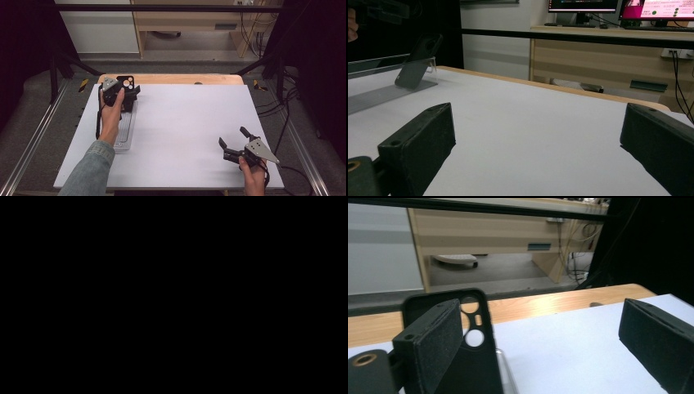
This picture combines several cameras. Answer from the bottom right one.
direct distance the surface at (509, 376)–the black phone case located at (471, 361) ... 8.8 cm.
direct distance the surface at (514, 385)–the surface at (577, 267) ... 178.7 cm.
direct distance the surface at (492, 354)–the surface at (422, 301) ... 8.5 cm.
direct distance the surface at (368, 278)–the surface at (676, 346) ... 147.7 cm.
sensor-to-black phone case located at (471, 361) distance ... 17.5 cm.
range to the surface at (492, 354) ... 18.2 cm.
camera depth of the surface at (577, 267) ... 186.2 cm.
